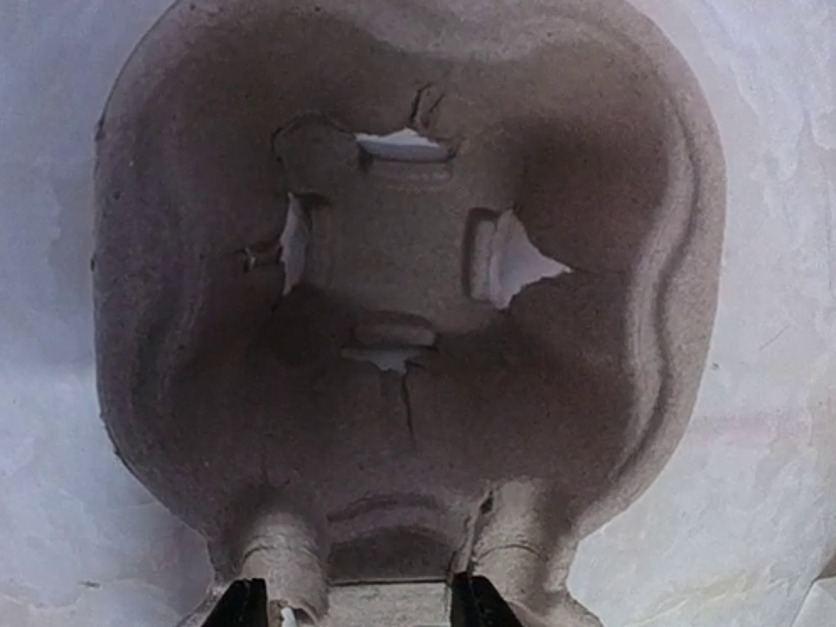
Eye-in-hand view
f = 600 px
<question>If I want the fingers aimed exactly at the carrier at 401,241, how do I shift them without going forward? Tell me briefly.</question>
<answer>Approximately 10 mm to the right and 43 mm up.</answer>
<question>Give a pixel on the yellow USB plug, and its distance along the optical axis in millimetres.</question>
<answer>This photo doesn't show any yellow USB plug.</answer>
